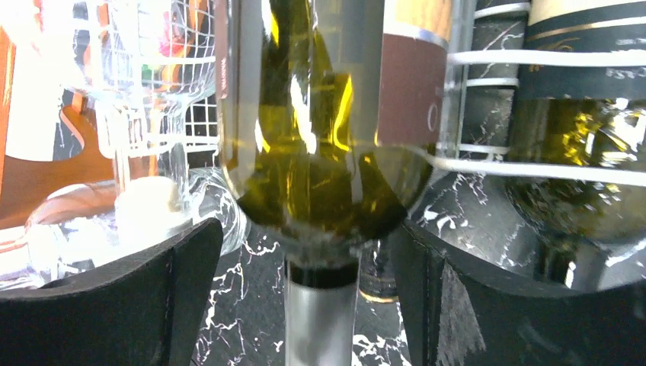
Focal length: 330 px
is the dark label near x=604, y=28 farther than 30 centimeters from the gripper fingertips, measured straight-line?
No.
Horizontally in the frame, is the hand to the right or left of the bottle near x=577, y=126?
Left.
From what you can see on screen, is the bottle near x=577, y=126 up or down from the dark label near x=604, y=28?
Down.
